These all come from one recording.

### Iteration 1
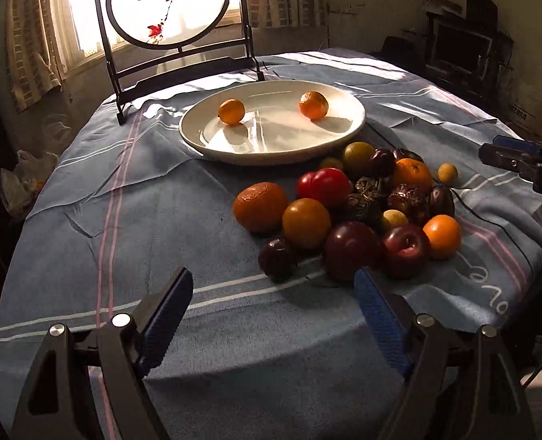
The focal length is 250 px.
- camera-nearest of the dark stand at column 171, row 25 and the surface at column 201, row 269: the surface at column 201, row 269

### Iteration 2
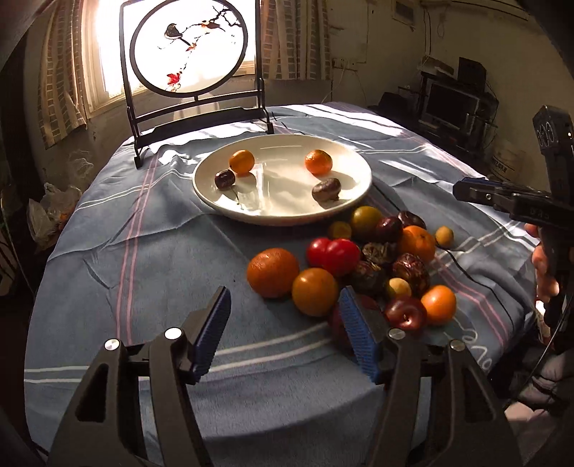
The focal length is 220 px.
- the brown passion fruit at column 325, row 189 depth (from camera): 0.26 m

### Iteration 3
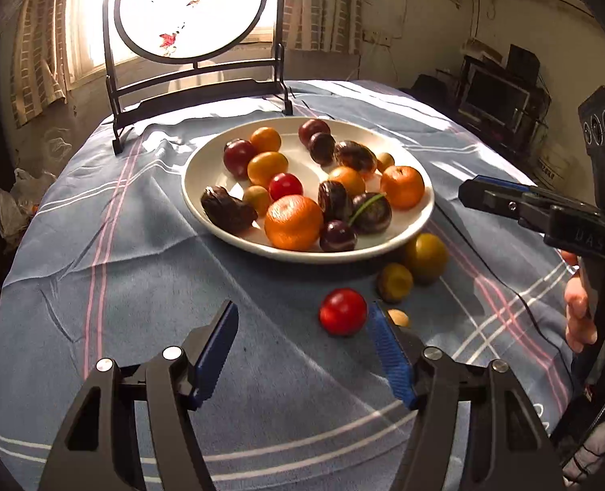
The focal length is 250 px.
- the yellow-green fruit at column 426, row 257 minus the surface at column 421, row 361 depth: 0.10 m
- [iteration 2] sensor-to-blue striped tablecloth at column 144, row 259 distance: 0.22 m
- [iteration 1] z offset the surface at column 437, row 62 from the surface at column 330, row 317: 0.98 m
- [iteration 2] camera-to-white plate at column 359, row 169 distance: 0.31 m
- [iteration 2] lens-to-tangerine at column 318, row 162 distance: 0.31 m
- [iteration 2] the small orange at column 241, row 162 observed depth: 0.32 m
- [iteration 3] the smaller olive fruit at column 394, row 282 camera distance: 0.16 m
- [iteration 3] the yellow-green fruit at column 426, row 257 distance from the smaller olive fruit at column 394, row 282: 0.03 m
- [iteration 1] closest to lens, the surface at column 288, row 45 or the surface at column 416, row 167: the surface at column 416, row 167
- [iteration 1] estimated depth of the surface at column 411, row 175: 0.19 m
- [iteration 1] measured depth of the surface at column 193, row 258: 0.19 m
